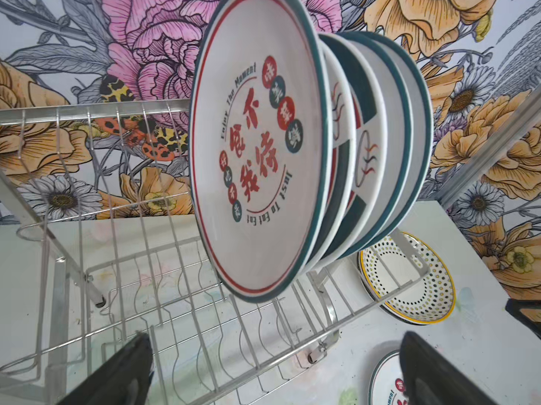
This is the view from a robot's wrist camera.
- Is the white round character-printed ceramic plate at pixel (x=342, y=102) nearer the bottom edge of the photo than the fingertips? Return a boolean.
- false
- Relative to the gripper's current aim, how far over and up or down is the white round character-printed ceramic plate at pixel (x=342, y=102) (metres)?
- right: 0.037 metres and up: 0.073 metres
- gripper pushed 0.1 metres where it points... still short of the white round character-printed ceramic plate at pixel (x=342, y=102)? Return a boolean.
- false
